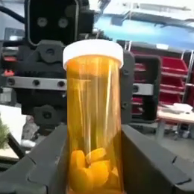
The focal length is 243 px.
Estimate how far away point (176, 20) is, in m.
5.03
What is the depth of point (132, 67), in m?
0.18
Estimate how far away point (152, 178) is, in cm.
6.9
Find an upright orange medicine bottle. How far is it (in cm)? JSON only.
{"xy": [93, 123], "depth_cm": 9.6}
